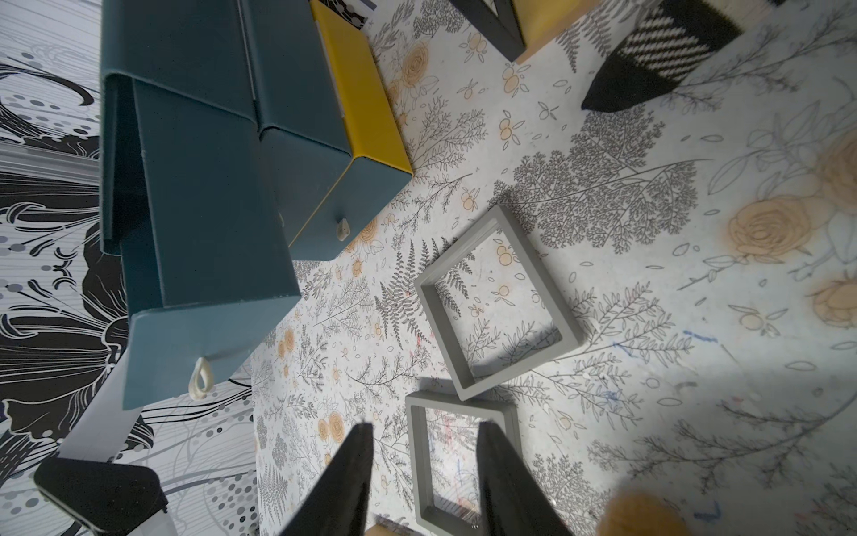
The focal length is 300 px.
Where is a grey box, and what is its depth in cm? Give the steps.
Pixel: (498, 218)
Edge pixels: (452, 246), (525, 371)
Span in pixels = √((525 − 452)² + (371 − 246)²) = 145 px
Physical span ≈ 10.7 cm
Depth = focal length × physical span ÷ span in pixels = 300 × 10.7 ÷ 145 = 22.1 cm
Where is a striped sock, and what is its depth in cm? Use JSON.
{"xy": [685, 28], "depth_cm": 14.8}
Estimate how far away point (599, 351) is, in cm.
19.7
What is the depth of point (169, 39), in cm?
18.0
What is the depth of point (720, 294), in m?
0.16
